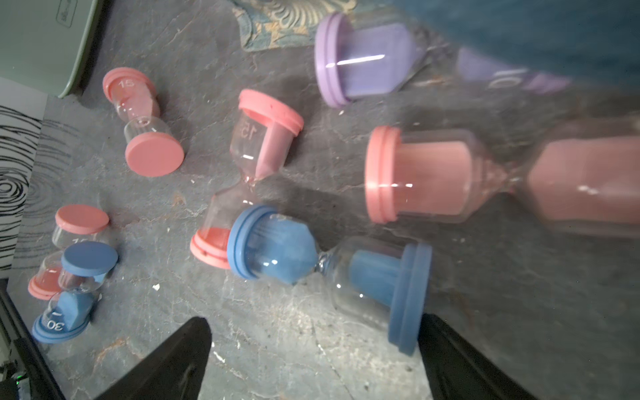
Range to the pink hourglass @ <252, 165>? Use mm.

139 mm

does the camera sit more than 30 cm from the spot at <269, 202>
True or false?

False

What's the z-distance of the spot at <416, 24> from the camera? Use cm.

10.9 cm

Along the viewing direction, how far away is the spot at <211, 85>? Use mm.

211 mm

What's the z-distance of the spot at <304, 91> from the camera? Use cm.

16.2 cm

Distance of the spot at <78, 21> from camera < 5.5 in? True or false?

False

